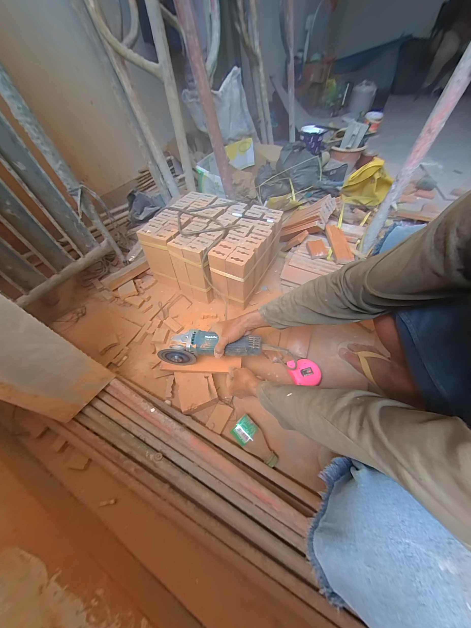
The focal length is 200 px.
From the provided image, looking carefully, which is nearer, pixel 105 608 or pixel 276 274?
pixel 105 608

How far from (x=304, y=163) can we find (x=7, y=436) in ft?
5.155

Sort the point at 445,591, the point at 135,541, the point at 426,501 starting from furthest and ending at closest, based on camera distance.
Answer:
1. the point at 135,541
2. the point at 426,501
3. the point at 445,591

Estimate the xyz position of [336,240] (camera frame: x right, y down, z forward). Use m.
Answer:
(0.407, -0.293, 0.808)

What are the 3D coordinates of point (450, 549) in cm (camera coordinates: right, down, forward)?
(16.0, 17.6, 15.0)

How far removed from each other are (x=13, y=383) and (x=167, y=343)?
14.37 inches

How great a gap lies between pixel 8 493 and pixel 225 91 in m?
1.559

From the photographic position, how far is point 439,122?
527 millimetres

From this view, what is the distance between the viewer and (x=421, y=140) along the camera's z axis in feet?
1.839

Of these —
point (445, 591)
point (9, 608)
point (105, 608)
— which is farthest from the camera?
point (105, 608)

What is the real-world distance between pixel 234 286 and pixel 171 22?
1083 mm

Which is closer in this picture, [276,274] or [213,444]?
[213,444]

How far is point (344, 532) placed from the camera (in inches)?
7.18

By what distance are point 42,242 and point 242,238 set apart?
627 mm

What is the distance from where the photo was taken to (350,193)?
3.463 feet

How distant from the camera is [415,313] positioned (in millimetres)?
363

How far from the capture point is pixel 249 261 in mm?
603

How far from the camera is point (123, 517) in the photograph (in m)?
0.439

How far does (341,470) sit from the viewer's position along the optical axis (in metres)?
0.256

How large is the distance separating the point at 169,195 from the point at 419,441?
3.843 ft

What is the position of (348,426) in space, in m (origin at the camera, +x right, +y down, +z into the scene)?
(0.137, 0.137, 0.244)

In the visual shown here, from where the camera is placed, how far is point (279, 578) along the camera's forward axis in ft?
1.201

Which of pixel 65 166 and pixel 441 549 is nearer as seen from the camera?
pixel 441 549
